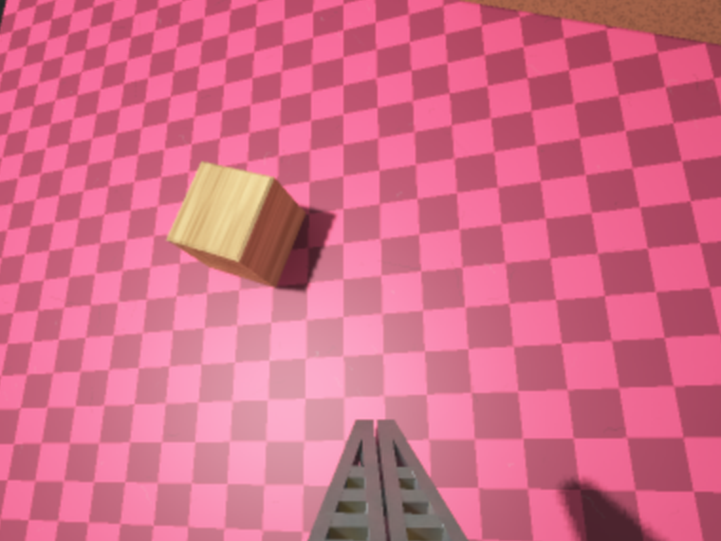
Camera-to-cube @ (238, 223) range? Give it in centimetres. It's about 21.5 centimeters away.
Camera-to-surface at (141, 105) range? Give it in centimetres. It's about 30.1 centimeters away.
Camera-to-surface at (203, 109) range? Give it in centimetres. It's about 28.7 centimeters away.
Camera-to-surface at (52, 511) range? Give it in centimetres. It's about 23.6 centimeters away.
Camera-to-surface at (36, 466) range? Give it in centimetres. It's about 24.6 centimeters away.
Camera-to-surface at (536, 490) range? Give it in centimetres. It's about 19.1 centimeters away.
